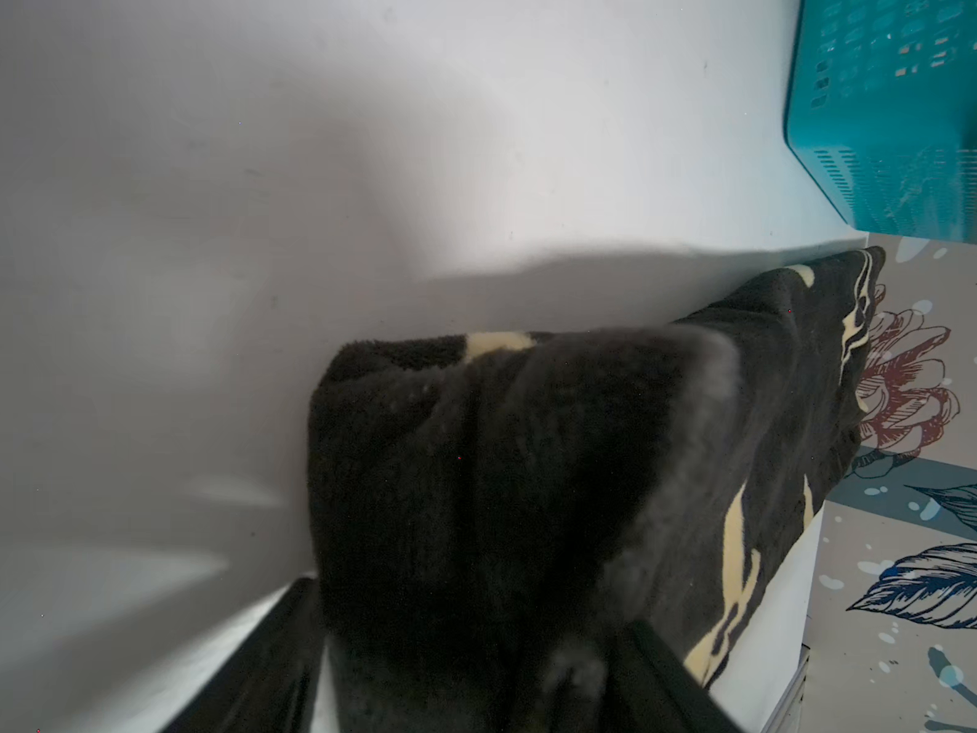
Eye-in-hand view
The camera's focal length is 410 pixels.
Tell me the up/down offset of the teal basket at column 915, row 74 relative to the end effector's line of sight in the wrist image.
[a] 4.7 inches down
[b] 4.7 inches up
b

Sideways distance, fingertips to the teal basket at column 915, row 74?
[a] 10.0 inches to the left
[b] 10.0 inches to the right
b

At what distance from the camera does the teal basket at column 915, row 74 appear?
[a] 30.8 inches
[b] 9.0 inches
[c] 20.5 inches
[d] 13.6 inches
b

